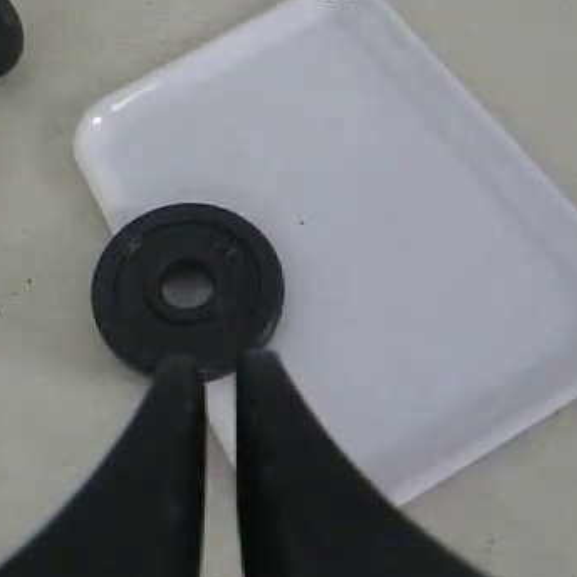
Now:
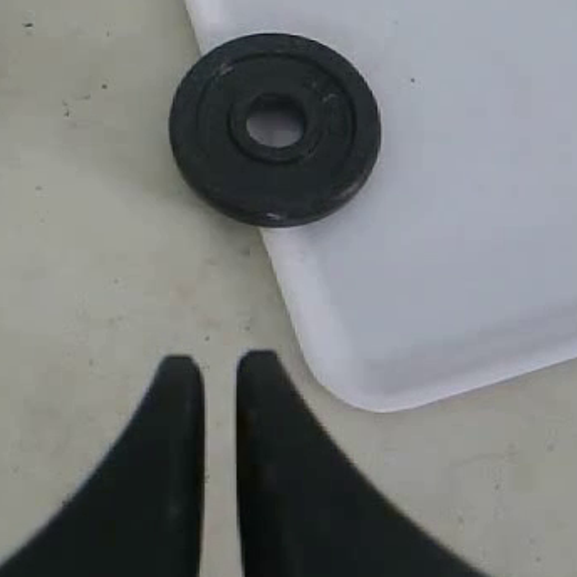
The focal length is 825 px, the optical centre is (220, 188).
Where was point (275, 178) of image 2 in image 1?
[196, 336]
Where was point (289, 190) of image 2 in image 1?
[210, 345]
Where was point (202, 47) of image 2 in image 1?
[111, 229]
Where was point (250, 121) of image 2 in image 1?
[165, 288]
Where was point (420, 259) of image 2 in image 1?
[341, 384]
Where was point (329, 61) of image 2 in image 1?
[226, 220]
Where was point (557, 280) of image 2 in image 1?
[464, 380]
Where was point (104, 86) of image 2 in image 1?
[29, 281]
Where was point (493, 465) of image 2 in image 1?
hidden
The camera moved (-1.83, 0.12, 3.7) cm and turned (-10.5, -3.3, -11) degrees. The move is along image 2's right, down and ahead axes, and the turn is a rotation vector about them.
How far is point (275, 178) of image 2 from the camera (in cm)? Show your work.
Match in image 1: (196, 336)
Lens distortion: small
Corrected for the turn = (196, 336) rotated by (10.5, 3.3, 11) degrees = (230, 181)
Disparity in x = 230 − 275 = -45 px
Pixels from centre = 230 − 220 = 10 px
Depth = (focal length × move right − pixels from centre × move ahead) / disparity = (825 × (-1.83) − 10 × 3.7) / (-45) = (-1509.75 − 37) / (-45) = -1546.75 / (-45) = 34.4 cm
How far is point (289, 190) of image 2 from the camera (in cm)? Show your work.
Match in image 1: (210, 345)
Lens distortion: small
Corrected for the turn = (210, 345) rotated by (10.5, 3.3, 11) degrees = (242, 193)
Disparity in x = 242 − 289 = -47 px
Pixels from centre = 242 − 220 = 22 px
Depth = (focal length × move right − pixels from centre × move ahead) / disparity = (825 × (-1.83) − 22 × 3.7) / (-47) = (-1509.75 − 81.4) / (-47) = -1591.15 / (-47) = 33.9 cm
